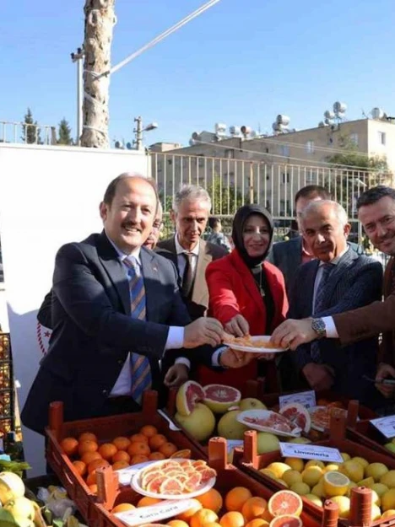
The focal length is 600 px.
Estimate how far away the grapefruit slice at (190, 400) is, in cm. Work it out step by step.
Edges: (189, 380), (189, 415)
Physical span: about 14.8 cm
Span in pixels = 415 - 380 = 35 px
Distance = focal length * physical span / span in pixels = 600 * 14.8 / 35 = 253.7 cm
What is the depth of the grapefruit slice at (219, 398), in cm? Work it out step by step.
Edges: (203, 398), (241, 398)
Physical span: about 16.8 cm
Span in pixels = 241 - 203 = 38 px
Distance = focal length * physical span / span in pixels = 600 * 16.8 / 38 = 265.3 cm
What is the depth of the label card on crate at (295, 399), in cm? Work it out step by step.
Edges: (278, 402), (315, 397)
Physical span: about 17.5 cm
Span in pixels = sqrt((315 - 278)^2 + (402 - 397)^2) = 37 px
Distance = focal length * physical span / span in pixels = 600 * 17.5 / 37 = 283.8 cm
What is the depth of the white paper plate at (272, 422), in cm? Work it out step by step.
Edges: (237, 415), (300, 429)
Physical span: about 26.3 cm
Span in pixels = sqrt((300 - 237)^2 + (429 - 415)^2) = 65 px
Distance = focal length * physical span / span in pixels = 600 * 26.3 / 65 = 242.8 cm
